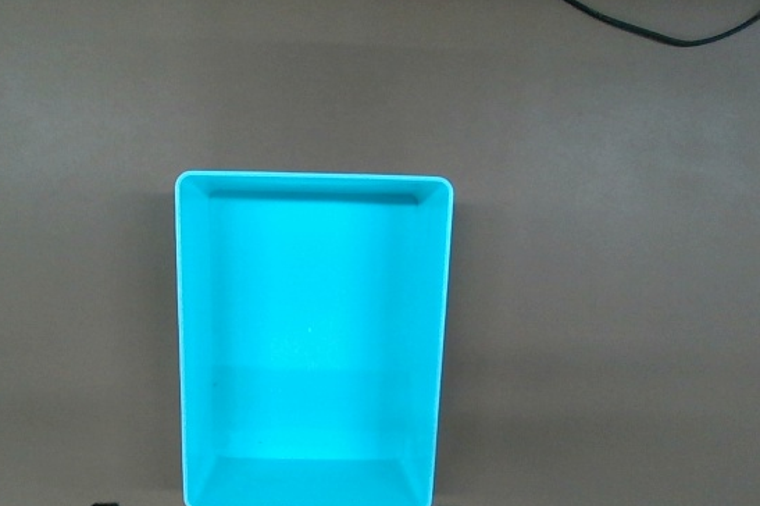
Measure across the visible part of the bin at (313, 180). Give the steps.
Actual size ≈ 23.6 cm
Edges: (180, 341), (444, 345)
Apparent size = √((444 − 180)² + (345 − 341)²) = 264 px
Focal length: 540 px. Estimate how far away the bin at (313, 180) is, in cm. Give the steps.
Distance = focal length × actual size ÷ apparent size = 540 × 23.6 ÷ 264 = 48.3 cm
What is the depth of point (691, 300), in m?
0.58
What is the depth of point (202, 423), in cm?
54.1
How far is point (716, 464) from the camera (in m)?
0.62
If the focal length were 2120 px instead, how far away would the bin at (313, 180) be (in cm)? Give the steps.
Distance = focal length × actual size ÷ apparent size = 2120 × 23.6 ÷ 264 = 189.5 cm
